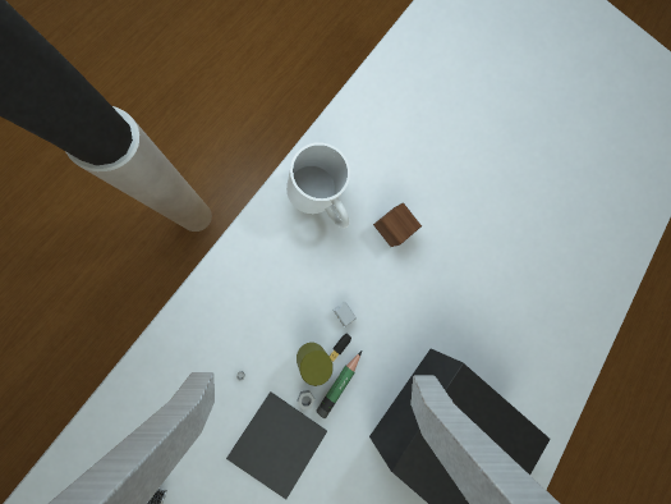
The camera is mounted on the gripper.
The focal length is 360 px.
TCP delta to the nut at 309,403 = Left 1.2 cm; down 21.8 cm; forward 27.7 cm.
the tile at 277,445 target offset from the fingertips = Left 5.2 cm; down 26.3 cm; forward 25.9 cm.
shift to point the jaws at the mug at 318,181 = Right 0.0 cm; up 5.7 cm.
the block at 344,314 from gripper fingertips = 33.2 cm.
